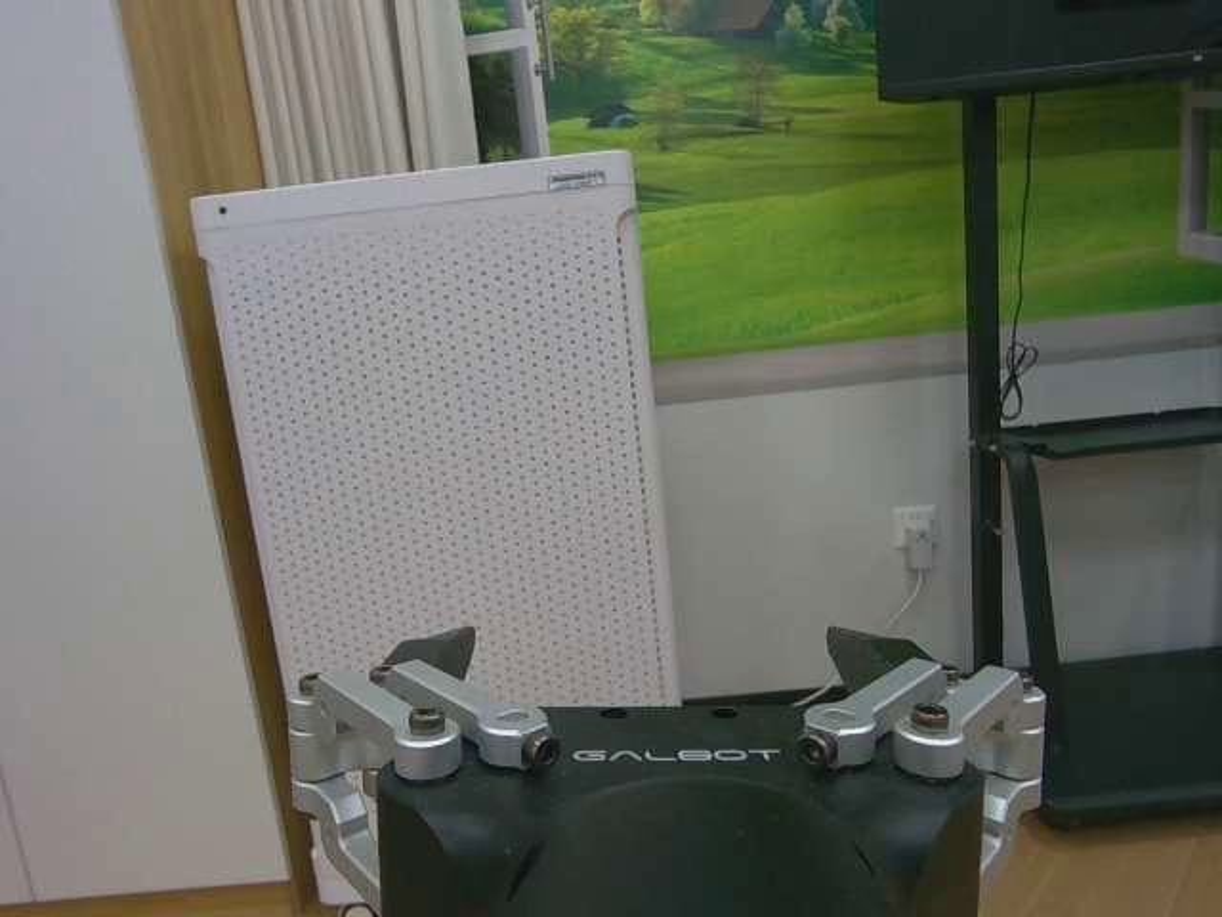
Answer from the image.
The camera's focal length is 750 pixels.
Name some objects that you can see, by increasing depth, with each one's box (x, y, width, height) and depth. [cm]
white perforated panel: [195, 155, 483, 548], 97.0 cm
black television: [876, 0, 346, 101], 113.2 cm
black TV stand: [962, 96, 260, 729], 125.6 cm
beige curtain: [237, 0, 240, 185], 125.7 cm
white power plug: [894, 506, 44, 65], 151.2 cm
white wall socket: [894, 504, 44, 44], 152.1 cm

